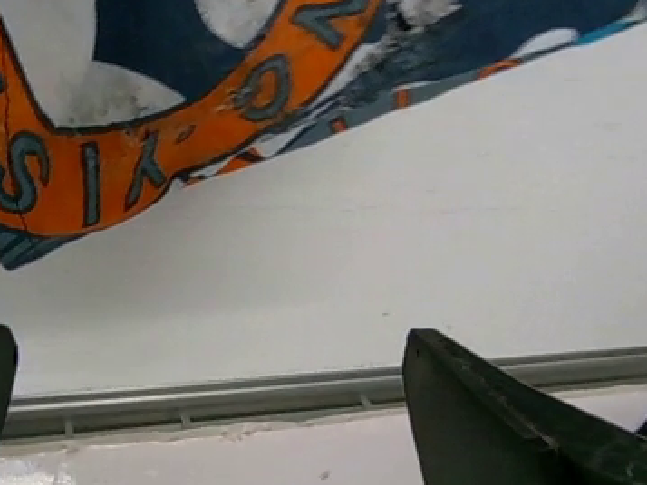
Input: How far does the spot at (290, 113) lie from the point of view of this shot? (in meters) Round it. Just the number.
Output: 0.20
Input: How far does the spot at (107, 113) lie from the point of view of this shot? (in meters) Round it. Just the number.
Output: 0.18
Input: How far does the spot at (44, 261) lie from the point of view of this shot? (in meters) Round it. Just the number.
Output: 0.23
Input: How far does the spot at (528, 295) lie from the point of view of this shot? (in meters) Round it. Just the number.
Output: 0.34
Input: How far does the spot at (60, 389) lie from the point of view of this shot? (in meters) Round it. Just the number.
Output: 0.27
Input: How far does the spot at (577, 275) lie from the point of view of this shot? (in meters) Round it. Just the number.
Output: 0.34
